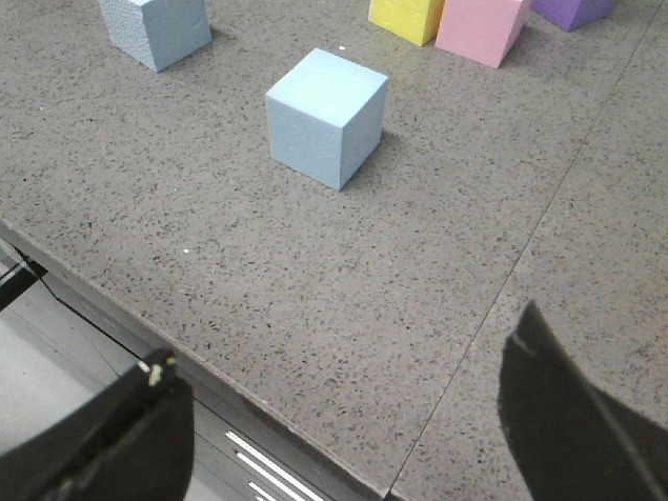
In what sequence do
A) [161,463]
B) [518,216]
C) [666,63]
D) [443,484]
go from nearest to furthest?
1. [161,463]
2. [443,484]
3. [518,216]
4. [666,63]

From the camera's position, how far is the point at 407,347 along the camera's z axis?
0.978ft

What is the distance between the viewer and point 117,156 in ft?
1.221

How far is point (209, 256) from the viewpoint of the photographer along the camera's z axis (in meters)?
0.328

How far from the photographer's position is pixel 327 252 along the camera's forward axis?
0.333 metres

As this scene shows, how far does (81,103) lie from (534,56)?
0.384 metres

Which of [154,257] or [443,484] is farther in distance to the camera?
[154,257]

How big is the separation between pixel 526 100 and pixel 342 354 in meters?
0.273

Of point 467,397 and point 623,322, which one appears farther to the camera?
point 623,322

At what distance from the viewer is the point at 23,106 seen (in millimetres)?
397

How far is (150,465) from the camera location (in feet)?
0.317

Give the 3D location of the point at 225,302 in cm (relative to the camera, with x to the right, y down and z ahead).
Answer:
(-6.5, 3.1, 31.0)

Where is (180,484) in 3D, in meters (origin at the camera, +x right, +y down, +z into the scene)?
(-0.033, 0.050, 0.113)

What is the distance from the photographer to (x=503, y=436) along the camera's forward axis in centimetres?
27.3

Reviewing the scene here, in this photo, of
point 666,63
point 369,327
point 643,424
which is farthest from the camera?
point 666,63

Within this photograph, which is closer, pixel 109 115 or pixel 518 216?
pixel 518 216

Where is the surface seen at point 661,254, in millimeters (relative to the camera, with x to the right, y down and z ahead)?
(215, 2, 344)

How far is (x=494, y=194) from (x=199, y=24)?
27.9 cm

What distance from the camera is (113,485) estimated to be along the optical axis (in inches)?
3.24

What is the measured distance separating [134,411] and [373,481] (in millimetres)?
196

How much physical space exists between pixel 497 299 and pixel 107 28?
0.401 meters

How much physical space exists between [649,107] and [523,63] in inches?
4.25

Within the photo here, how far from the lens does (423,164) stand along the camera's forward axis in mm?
381
